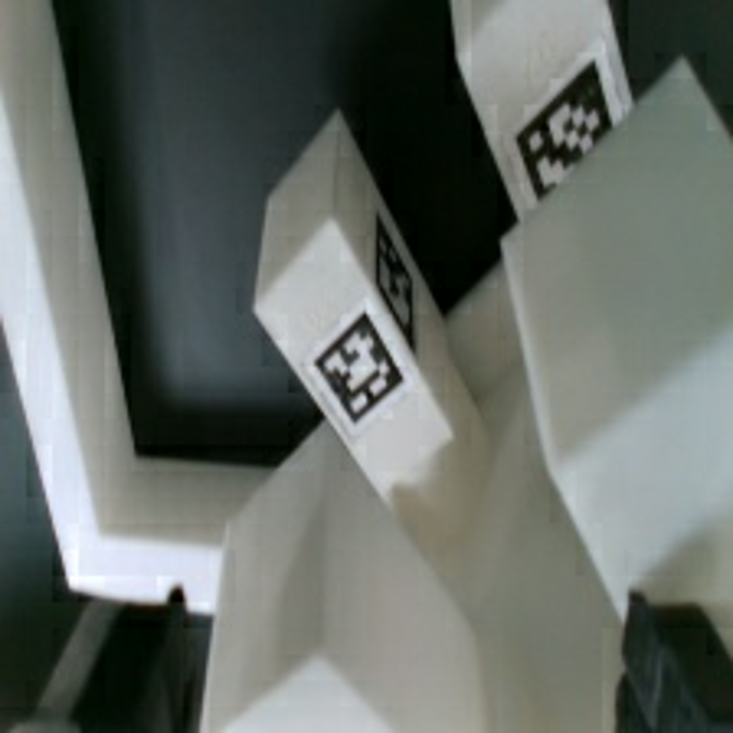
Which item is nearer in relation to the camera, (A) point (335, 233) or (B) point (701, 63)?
(A) point (335, 233)

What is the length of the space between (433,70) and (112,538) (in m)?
0.168

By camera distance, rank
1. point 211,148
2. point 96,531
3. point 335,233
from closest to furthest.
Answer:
point 335,233
point 211,148
point 96,531

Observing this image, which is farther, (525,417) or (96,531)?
(96,531)

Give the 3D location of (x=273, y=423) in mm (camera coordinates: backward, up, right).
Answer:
(-228, -16, -44)

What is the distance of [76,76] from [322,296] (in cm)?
11.8

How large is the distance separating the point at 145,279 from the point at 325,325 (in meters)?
0.105

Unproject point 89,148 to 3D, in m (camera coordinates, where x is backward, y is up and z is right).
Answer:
(-0.201, 0.046, -0.109)

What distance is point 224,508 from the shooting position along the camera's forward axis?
22.3cm

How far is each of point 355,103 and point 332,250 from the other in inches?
2.16

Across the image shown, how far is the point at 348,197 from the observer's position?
14.9 cm

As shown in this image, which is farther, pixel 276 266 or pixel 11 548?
pixel 11 548

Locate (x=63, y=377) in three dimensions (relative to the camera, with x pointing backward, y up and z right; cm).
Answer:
(-20.0, -0.4, -11.8)

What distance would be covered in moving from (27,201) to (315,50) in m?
0.104

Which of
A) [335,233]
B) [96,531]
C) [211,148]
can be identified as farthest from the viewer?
[96,531]

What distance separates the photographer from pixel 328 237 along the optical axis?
0.139 m

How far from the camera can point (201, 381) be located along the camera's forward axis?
0.227 m

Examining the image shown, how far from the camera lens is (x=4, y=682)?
31.2 cm

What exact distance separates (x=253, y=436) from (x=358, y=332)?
9.9cm

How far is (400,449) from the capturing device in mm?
165

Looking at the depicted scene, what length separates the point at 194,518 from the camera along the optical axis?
0.221 meters

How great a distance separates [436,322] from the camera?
0.180 m

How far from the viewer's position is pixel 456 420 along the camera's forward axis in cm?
16.8
